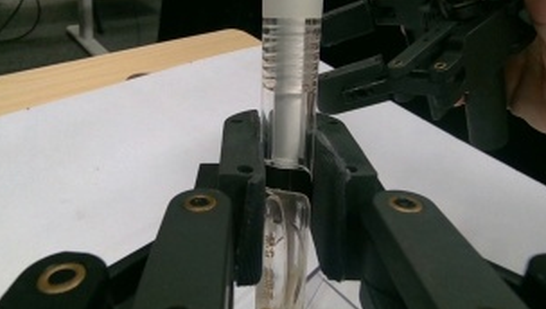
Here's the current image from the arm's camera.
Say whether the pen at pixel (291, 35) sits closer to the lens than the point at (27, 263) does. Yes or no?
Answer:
yes
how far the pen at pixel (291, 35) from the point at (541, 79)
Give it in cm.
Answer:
21.7
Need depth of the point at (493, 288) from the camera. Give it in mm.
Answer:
57
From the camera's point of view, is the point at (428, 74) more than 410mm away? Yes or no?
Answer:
no
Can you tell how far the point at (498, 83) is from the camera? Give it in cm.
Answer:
24.7
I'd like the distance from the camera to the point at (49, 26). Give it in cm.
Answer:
168.3
